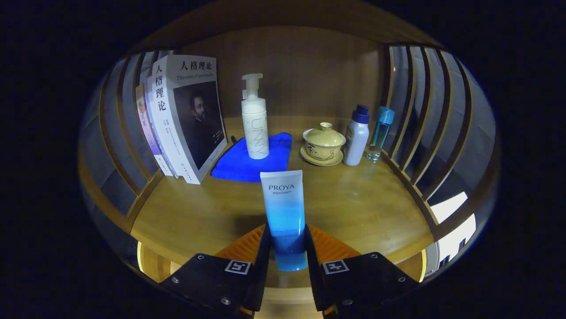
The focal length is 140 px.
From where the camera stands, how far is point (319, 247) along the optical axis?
91 millimetres

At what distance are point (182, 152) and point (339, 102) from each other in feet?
1.122

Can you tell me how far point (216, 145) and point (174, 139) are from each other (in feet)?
0.422

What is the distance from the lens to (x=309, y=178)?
0.252 m

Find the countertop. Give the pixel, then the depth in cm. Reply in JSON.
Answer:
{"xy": [362, 208], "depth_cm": 19.4}

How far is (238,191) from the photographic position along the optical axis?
224 millimetres

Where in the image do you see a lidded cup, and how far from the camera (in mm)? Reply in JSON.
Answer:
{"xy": [323, 142], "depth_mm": 240}

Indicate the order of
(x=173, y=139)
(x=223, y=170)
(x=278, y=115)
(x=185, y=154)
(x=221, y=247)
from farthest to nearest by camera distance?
(x=278, y=115)
(x=223, y=170)
(x=185, y=154)
(x=173, y=139)
(x=221, y=247)

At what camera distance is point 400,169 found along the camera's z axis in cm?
24.1

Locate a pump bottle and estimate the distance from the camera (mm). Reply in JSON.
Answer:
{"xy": [254, 119], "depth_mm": 220}

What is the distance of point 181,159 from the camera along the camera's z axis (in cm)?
19.2

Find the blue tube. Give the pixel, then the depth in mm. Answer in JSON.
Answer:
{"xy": [284, 212], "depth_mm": 119}

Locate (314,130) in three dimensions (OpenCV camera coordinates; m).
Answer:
(0.054, -0.078, 0.271)

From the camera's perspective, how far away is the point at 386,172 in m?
0.262

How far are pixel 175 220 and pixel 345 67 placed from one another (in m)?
0.474

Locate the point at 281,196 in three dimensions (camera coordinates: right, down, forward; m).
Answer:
(-0.004, 0.029, 0.119)

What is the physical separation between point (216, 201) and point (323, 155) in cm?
20.5

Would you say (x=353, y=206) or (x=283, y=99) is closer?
(x=353, y=206)

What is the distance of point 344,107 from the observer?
12.00 inches

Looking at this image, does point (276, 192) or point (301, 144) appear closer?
point (276, 192)

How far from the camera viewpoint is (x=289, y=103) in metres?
0.300

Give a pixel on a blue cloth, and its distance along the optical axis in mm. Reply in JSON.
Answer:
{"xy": [247, 165], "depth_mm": 247}
